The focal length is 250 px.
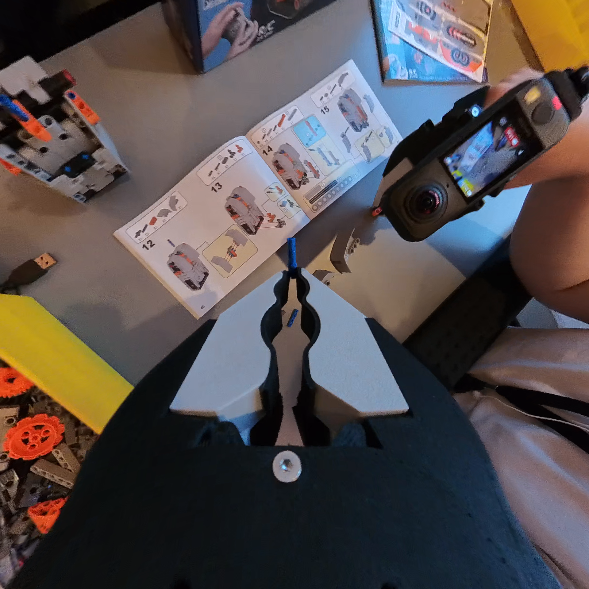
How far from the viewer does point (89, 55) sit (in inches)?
9.89

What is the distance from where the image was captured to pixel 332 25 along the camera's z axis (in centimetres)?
31.6

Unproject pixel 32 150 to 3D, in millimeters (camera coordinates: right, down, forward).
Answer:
(-175, -96, 165)

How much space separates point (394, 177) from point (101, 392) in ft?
1.137

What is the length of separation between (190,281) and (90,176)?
125mm

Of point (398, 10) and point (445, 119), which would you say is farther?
point (398, 10)

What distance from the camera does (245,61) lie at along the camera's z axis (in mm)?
290

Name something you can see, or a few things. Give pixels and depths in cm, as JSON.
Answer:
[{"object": "sticker sheet", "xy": [443, 35], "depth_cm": 35.6}, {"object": "open instruction booklet", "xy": [255, 178], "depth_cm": 28.2}, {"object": "USB plug", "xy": [32, 269], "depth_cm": 23.7}, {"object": "yellow tray", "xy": [48, 357], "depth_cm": 19.1}, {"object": "small blue pin", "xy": [291, 253], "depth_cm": 14.7}]

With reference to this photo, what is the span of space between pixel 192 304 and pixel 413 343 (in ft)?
0.970

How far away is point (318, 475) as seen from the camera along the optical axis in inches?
1.93

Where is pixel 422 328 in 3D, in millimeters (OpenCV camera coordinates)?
(184, 49, 356)

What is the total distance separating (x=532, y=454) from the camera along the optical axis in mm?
249

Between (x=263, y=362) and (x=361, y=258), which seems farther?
(x=361, y=258)

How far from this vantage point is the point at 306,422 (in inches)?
12.57

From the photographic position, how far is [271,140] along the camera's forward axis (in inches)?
11.55

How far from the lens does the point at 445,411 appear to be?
0.064 meters

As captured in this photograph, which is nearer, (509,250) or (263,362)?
(263,362)

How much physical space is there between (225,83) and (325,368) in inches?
13.82
